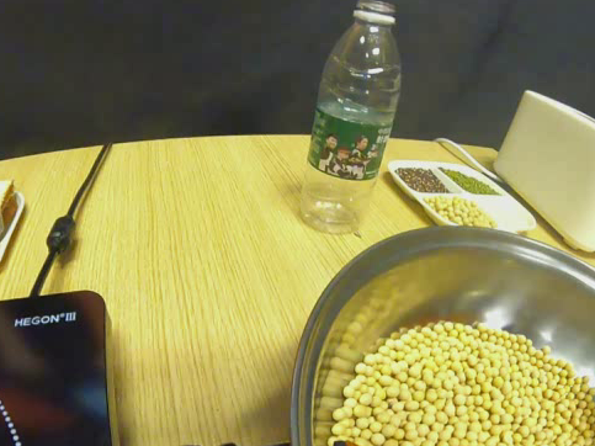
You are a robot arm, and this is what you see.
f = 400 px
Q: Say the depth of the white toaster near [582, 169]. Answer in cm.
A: 37
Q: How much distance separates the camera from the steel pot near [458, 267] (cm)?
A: 23
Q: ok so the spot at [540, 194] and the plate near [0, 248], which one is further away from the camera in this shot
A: spot at [540, 194]
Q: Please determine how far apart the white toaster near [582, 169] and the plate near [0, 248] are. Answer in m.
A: 0.59
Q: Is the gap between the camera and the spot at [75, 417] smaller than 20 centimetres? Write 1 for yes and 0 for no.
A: 1
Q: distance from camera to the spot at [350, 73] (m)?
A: 0.27
